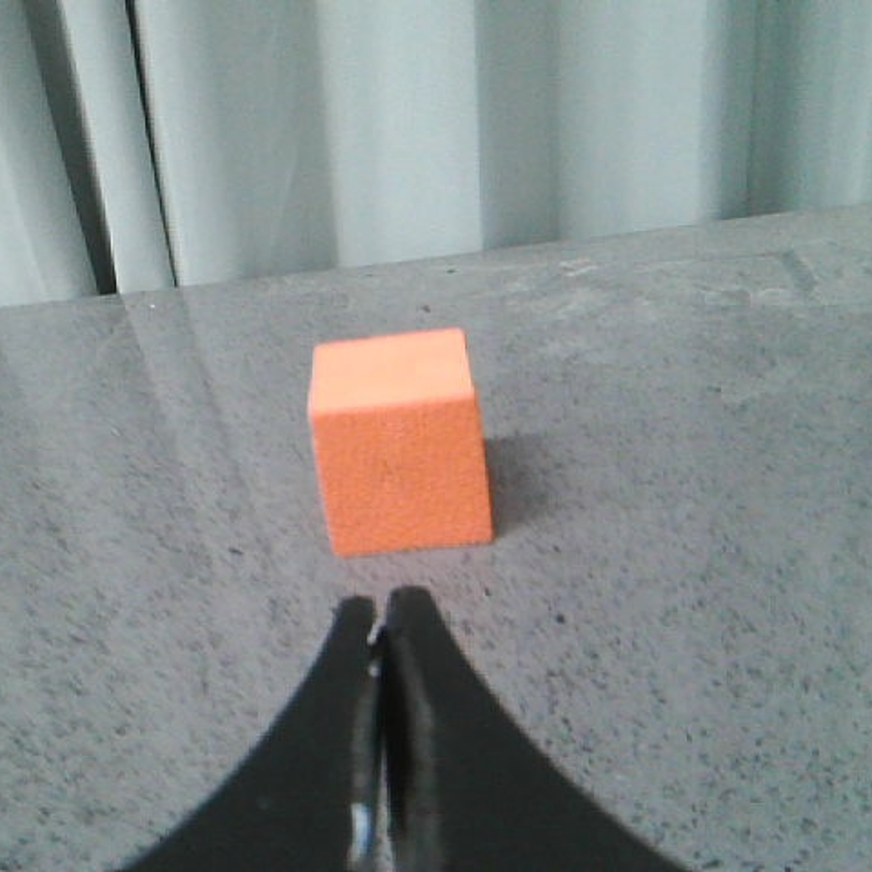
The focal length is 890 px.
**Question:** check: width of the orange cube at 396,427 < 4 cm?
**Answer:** Nope

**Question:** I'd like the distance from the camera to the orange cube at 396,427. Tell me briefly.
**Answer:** The distance from the camera to the orange cube at 396,427 is 0.31 m.

